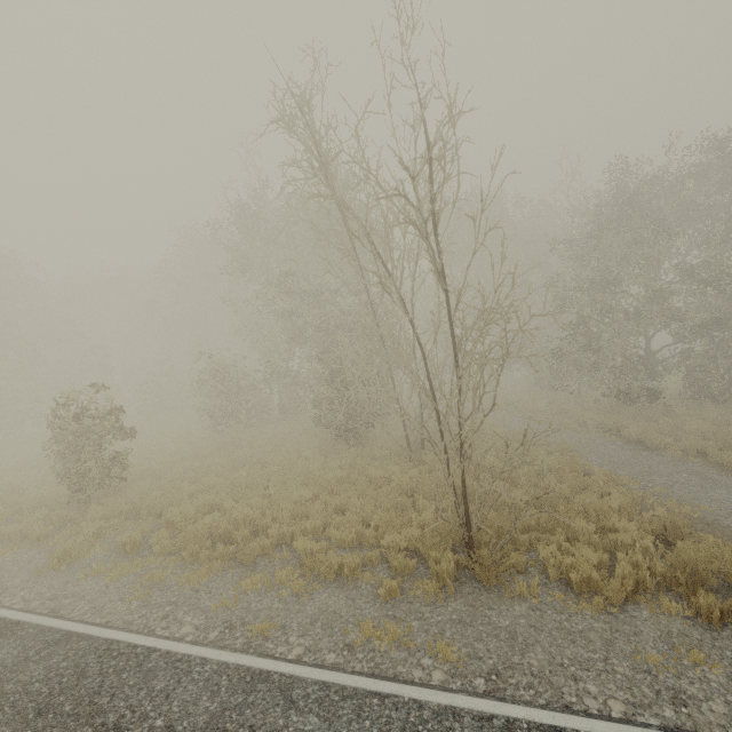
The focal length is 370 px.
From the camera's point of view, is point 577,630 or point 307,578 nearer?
point 577,630

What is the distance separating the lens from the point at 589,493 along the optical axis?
9219mm

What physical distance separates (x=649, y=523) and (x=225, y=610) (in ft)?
29.3

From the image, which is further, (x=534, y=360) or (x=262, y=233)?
(x=534, y=360)

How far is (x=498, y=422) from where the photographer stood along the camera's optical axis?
1948cm

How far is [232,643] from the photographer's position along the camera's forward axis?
546 cm

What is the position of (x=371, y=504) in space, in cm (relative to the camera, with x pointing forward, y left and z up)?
(962, -14, -365)

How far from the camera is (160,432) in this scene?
21.1 meters

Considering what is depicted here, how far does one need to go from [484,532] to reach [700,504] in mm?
6053

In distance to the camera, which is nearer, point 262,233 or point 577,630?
point 577,630

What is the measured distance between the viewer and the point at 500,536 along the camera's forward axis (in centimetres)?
716

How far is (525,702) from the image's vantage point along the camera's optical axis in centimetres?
419

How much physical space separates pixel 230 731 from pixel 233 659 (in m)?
1.08

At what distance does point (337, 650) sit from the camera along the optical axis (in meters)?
5.22

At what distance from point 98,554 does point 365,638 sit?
7000 millimetres

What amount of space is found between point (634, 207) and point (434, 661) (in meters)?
17.9

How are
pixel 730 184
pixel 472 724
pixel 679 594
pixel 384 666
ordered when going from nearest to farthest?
pixel 472 724
pixel 384 666
pixel 679 594
pixel 730 184

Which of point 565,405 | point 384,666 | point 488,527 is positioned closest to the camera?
point 384,666

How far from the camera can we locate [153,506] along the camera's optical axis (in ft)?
35.6

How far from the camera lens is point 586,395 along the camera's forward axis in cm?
2197

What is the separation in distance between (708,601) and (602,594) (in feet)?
4.33

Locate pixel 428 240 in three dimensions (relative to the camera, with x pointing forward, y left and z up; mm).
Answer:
(5914, -1007, 2024)
